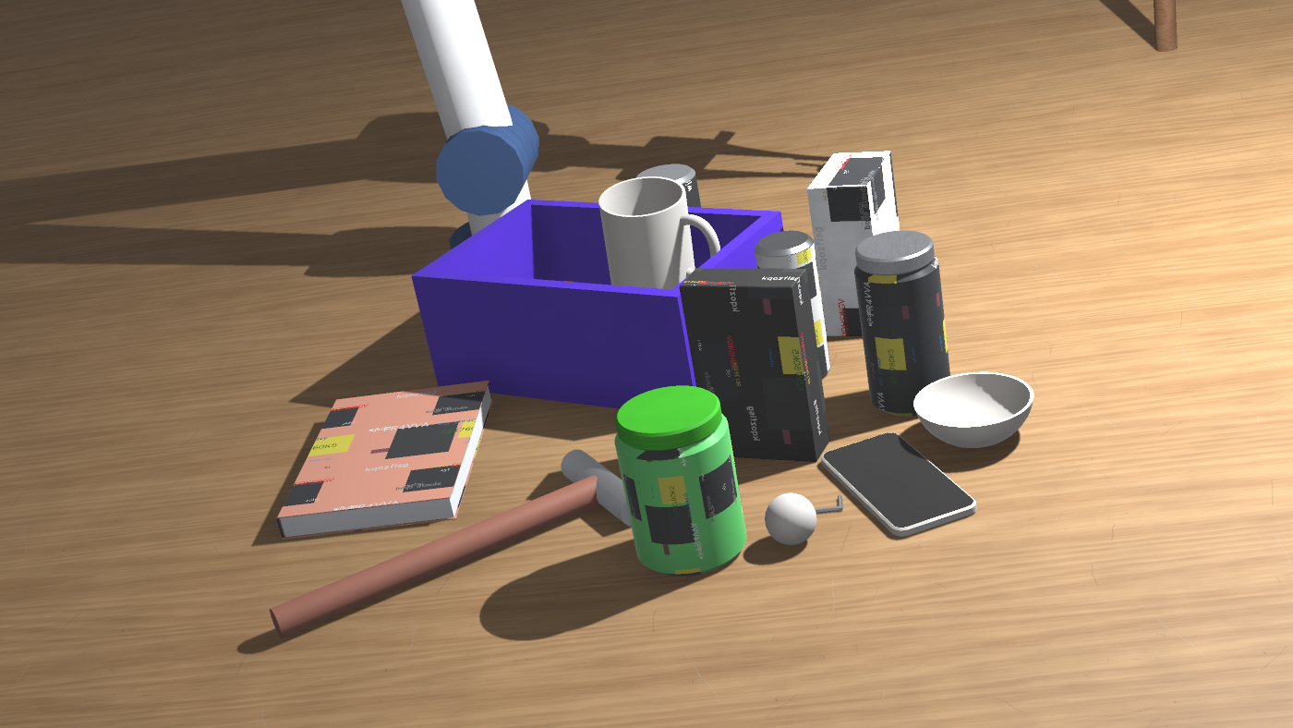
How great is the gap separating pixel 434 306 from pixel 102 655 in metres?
0.474

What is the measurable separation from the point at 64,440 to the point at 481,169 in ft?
1.732

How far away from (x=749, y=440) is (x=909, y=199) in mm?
599

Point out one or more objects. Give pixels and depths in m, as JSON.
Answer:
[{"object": "ball", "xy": [791, 518], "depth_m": 1.298}, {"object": "hammer", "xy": [460, 545], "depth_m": 1.366}]

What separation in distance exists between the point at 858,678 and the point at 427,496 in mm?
451

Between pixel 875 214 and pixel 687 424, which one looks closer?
pixel 687 424

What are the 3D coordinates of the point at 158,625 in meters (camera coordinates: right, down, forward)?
(-0.391, 0.210, 1.372)

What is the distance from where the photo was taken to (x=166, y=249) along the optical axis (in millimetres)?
2237

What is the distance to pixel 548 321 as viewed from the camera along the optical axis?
1585 mm

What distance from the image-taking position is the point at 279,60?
3122mm

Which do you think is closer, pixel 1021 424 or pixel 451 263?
pixel 1021 424

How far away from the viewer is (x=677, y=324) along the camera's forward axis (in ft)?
4.942

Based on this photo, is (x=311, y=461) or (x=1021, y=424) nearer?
(x=1021, y=424)

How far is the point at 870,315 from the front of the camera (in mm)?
1447

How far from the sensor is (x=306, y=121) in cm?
270.3

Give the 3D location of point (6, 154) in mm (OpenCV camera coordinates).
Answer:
(-1057, -346, 2832)

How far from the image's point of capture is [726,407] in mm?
1444

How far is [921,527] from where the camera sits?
4.279ft
